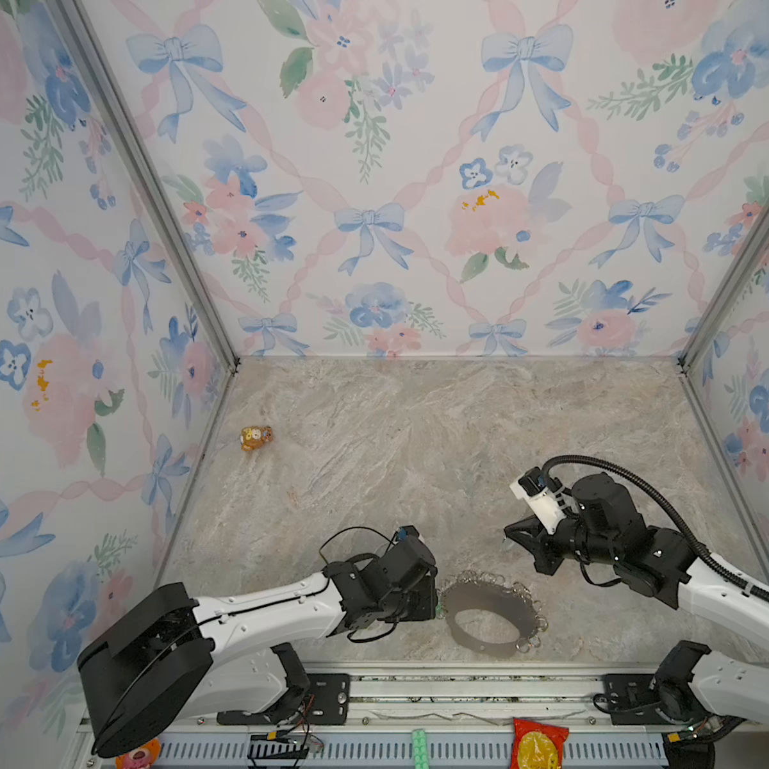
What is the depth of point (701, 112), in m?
0.83
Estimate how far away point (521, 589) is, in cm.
86.4
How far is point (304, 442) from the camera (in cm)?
107.5
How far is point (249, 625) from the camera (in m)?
0.49
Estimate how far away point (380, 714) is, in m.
0.74
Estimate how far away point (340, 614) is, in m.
0.58
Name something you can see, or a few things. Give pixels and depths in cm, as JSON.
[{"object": "small brown bear toy", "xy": [251, 438], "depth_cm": 104.0}]
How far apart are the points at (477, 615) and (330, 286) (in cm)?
76.5
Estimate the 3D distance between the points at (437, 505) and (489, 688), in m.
0.34
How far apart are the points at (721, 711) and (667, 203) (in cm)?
87.4
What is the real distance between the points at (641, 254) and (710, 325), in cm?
27.7
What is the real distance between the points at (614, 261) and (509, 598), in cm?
74.0
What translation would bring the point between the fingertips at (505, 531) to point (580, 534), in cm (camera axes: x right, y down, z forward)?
8.8, -2.6, -11.6
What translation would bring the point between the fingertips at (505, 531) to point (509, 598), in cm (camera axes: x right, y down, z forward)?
1.9, 14.0, 7.7
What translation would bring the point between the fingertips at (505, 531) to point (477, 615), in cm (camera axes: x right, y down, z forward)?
-4.0, 16.2, 5.7
